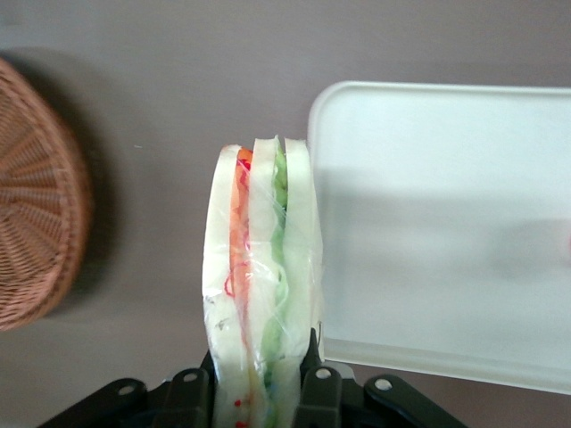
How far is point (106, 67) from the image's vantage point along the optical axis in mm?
326

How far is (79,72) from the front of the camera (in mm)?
331

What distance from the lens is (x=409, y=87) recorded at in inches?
11.20

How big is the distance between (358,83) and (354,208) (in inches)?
4.20

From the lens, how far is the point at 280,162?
177 mm

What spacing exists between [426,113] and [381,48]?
0.065m

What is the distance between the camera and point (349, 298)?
336 millimetres

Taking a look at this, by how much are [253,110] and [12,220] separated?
0.287 m

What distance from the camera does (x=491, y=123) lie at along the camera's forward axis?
281mm

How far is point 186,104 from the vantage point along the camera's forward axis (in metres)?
0.322

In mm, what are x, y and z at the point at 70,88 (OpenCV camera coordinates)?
(-212, -128, 336)

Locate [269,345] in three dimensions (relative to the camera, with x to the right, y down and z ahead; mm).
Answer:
(-7, 48, 131)

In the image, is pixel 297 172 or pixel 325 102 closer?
pixel 297 172

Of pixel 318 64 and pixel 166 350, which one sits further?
pixel 166 350

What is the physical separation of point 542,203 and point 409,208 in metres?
0.108

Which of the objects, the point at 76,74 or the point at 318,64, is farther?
the point at 76,74

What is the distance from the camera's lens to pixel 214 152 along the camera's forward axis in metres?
0.328

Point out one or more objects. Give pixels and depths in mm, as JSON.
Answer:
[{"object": "sandwich", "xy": [260, 285], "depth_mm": 141}, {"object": "brown woven basket", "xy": [36, 224], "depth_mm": 364}, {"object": "pale tray", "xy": [446, 232], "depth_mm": 306}, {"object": "brown table", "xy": [179, 80], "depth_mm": 317}]
